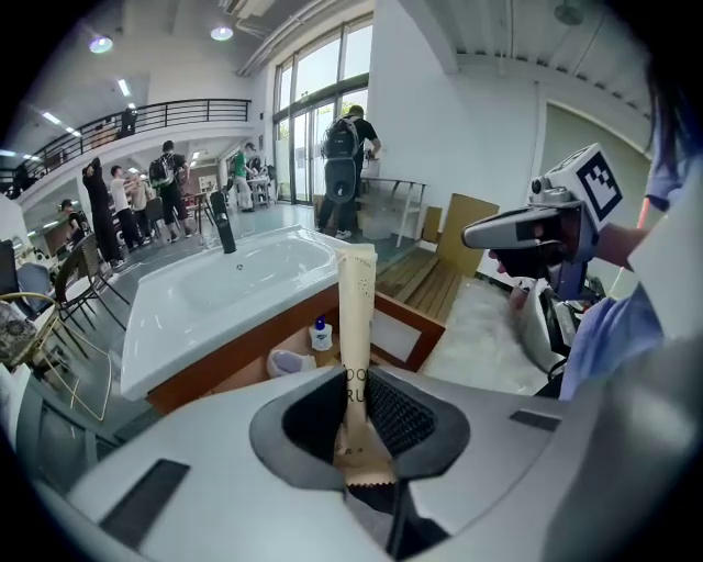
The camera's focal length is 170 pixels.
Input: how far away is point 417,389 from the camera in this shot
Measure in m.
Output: 0.07m
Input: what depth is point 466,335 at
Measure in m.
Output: 1.18m
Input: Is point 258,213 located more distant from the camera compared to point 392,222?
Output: yes
